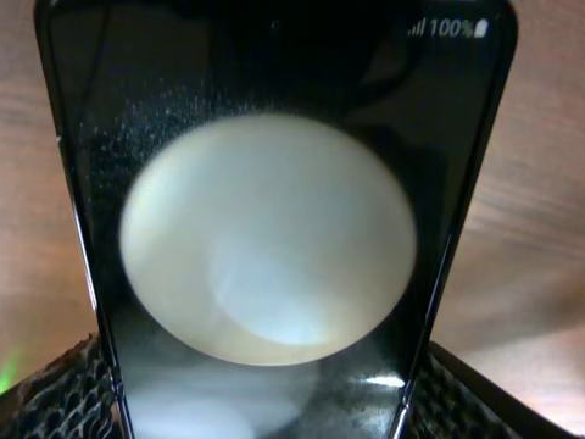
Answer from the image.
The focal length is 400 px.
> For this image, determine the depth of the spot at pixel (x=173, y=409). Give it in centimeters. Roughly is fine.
9 cm
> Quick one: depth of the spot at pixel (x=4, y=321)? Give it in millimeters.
236 mm
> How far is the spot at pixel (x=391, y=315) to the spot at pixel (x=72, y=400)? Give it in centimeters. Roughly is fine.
6 cm
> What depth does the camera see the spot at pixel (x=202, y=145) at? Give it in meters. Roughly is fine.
0.06 m
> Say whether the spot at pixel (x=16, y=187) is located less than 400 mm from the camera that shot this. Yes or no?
yes
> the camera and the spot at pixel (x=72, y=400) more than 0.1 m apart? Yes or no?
no
